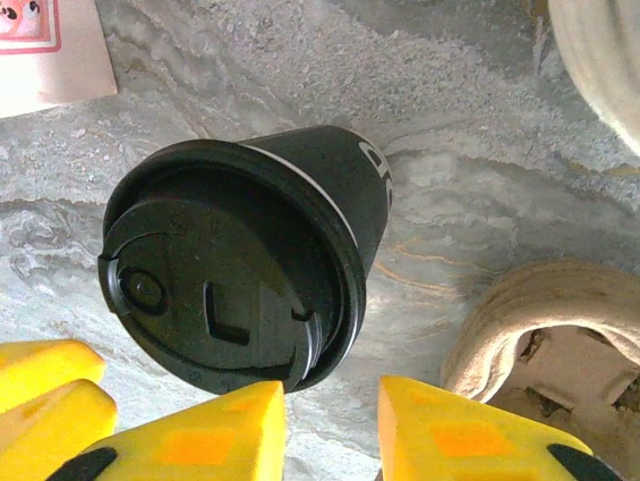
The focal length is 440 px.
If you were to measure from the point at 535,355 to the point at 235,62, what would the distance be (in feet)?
0.672

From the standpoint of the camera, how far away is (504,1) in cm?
17.7

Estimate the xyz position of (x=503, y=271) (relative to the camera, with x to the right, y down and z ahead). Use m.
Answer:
(0.093, 0.016, 0.223)

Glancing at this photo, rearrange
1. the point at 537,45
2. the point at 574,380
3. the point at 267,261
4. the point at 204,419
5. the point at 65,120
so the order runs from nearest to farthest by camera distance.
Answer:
the point at 204,419
the point at 267,261
the point at 537,45
the point at 574,380
the point at 65,120

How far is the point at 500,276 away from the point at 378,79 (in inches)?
4.54

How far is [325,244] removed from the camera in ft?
0.413

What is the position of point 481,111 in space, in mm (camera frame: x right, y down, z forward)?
(73, -58, 197)

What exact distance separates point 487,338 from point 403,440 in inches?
4.12

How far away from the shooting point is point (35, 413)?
112mm

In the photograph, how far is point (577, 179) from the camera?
0.634ft

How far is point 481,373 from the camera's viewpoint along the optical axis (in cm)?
16.7

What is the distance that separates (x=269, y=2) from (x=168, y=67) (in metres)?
0.072

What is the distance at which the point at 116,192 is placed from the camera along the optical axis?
14.0cm

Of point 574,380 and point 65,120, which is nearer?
point 574,380

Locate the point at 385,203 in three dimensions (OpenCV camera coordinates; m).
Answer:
(0.029, -0.016, 0.194)

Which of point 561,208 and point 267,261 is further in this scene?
point 561,208

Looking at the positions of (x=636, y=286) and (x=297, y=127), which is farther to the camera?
(x=297, y=127)

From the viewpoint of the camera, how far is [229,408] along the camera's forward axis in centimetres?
7.7

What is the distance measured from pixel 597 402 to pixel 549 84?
0.143m

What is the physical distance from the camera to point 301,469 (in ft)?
1.130

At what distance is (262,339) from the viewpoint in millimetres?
131

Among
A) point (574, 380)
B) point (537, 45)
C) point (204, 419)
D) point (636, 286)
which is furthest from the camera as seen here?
point (574, 380)

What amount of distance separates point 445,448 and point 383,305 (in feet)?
0.608
